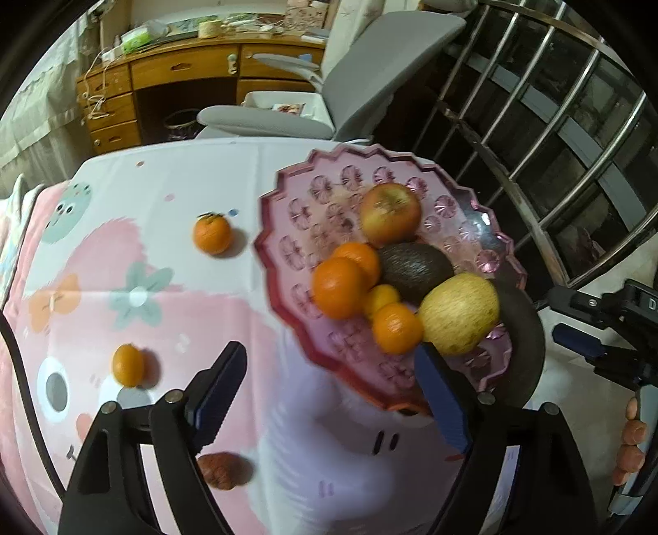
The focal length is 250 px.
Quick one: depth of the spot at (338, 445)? 0.175 meters
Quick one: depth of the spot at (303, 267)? 0.201 meters
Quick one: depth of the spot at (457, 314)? 0.165 meters
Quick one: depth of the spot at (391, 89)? 0.355 meters
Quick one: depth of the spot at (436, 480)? 0.167 meters
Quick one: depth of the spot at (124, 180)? 0.251 meters
